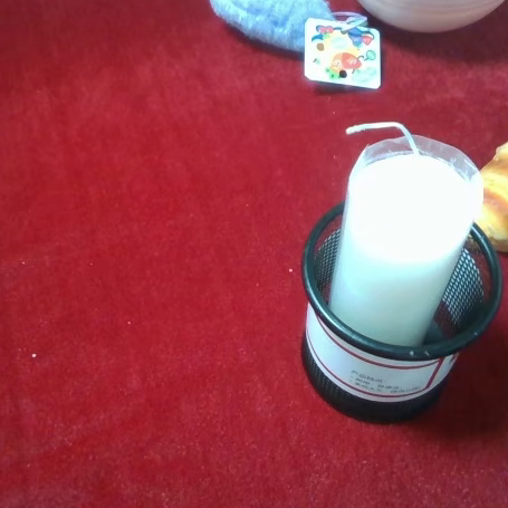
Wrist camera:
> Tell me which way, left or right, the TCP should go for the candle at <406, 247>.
right
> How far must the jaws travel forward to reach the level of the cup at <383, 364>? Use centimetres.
15.3 centimetres
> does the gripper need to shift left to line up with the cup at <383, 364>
no
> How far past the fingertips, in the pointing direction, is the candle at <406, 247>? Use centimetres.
13.4 centimetres
